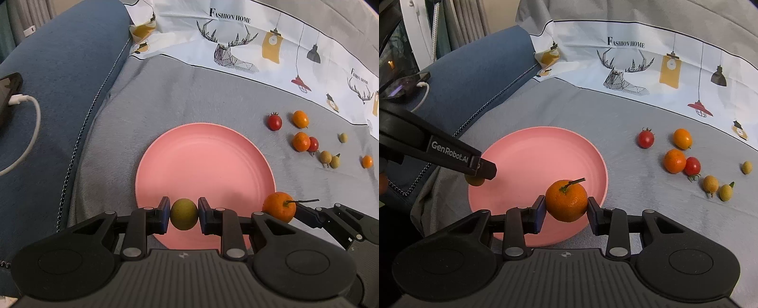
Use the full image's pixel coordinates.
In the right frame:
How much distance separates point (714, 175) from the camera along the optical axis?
239 mm

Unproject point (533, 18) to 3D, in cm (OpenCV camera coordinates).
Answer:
(-11.4, -48.0, 45.3)

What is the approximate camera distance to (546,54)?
487 mm

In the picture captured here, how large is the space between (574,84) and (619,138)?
0.218 metres

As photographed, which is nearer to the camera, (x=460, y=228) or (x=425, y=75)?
(x=460, y=228)

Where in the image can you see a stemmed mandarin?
(567, 201)

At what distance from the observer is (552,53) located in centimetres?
49.0

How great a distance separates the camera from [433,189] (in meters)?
0.230

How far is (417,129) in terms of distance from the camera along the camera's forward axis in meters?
0.063

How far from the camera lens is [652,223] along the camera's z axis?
7.6 centimetres

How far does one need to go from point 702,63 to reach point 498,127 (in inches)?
23.31

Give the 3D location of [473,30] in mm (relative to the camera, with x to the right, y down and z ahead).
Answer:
(-489, -671, 648)

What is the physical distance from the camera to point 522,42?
42.0cm

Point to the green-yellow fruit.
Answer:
(474, 180)

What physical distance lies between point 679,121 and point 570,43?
414 mm

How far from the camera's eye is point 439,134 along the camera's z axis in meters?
0.074

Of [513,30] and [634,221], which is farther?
[513,30]

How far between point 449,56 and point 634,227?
0.487 meters

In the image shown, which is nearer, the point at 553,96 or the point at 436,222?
the point at 436,222
